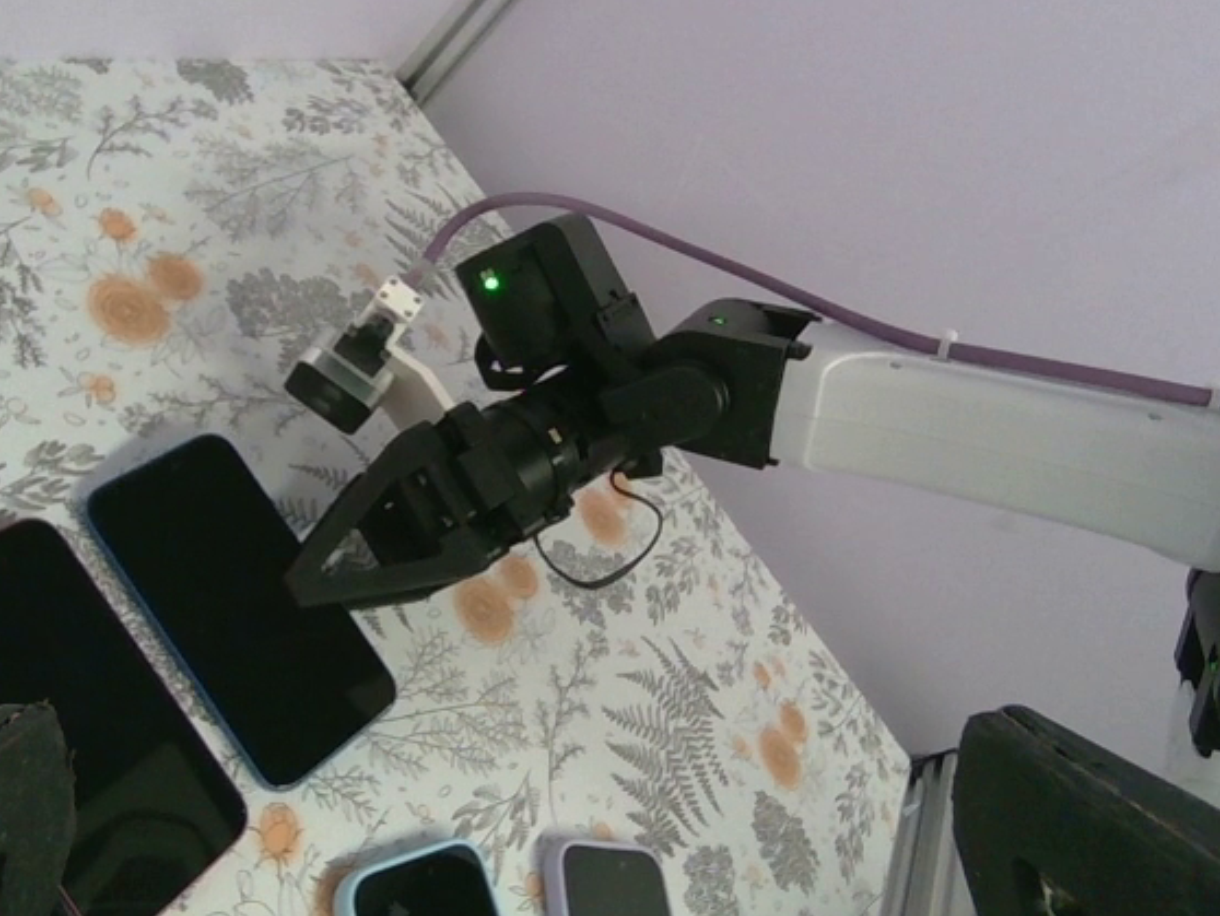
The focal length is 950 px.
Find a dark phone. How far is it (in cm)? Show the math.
Location: (296, 680)
Opposite edges: (147, 467), (339, 746)
Size in the image = √((339 − 147)² + (746 − 467)²) = 339 px
Physical size ≈ 14.5 cm
Depth = focal length × physical size ÷ size in the image = 950 × 14.5 ÷ 339 = 40.6 cm
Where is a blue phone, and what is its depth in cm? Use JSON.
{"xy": [418, 897], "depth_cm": 38.4}
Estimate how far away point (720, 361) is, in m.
0.405
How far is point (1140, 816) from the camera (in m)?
0.068
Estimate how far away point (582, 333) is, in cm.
44.3
